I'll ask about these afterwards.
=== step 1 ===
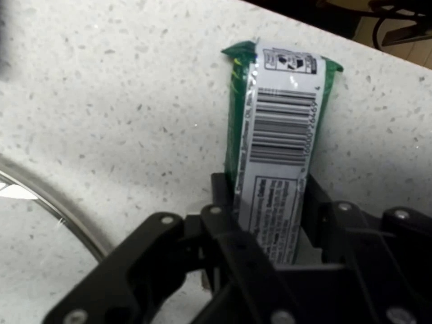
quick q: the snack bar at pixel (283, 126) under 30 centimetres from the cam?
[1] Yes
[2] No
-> 1
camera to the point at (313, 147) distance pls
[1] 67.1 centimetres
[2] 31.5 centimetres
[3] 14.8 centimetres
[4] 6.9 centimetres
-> 3
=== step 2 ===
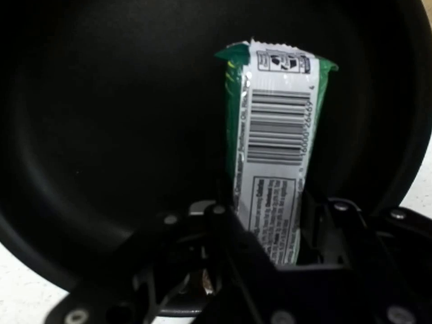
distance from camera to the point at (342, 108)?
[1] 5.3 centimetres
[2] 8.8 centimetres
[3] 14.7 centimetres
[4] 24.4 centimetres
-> 4
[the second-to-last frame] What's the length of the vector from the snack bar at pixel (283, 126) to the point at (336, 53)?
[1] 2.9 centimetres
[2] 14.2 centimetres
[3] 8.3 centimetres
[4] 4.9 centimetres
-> 4
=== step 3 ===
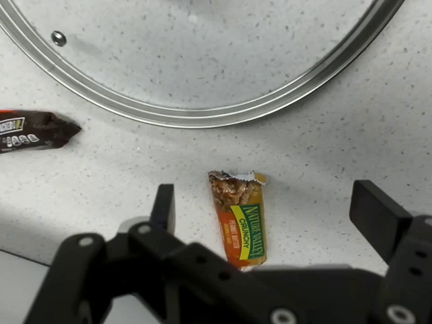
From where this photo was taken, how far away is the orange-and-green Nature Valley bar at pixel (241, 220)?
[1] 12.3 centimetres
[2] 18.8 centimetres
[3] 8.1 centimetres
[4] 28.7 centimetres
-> 4
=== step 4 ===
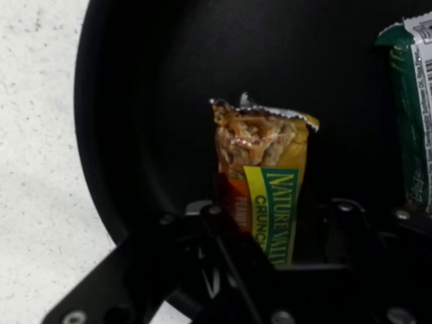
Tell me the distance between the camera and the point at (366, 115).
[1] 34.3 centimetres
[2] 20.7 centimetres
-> 2
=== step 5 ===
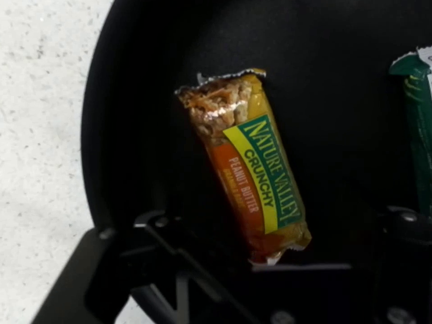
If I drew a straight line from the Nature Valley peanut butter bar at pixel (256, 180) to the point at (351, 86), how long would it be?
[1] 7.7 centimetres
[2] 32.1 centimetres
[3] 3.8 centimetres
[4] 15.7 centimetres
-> 1
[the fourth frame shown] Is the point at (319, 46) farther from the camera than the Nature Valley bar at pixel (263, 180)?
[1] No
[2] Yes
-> 2
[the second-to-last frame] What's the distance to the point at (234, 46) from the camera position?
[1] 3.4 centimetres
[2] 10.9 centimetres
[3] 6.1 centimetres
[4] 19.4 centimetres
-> 4
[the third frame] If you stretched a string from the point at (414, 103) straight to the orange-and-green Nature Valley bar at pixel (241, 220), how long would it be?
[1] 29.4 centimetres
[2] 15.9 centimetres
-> 2
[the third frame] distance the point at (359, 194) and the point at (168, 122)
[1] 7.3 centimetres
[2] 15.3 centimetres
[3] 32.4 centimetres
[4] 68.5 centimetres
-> 2
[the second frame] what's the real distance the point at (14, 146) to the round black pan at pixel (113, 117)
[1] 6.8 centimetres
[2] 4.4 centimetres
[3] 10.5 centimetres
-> 1
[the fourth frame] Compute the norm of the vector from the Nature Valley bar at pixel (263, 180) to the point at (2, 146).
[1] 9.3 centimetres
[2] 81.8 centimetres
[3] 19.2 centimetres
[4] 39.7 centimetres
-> 3
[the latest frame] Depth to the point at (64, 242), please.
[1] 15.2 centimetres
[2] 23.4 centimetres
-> 2
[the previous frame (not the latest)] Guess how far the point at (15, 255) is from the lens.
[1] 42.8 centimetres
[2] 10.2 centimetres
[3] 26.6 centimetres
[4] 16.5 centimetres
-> 3
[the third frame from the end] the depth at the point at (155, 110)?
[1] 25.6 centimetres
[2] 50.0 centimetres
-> 1
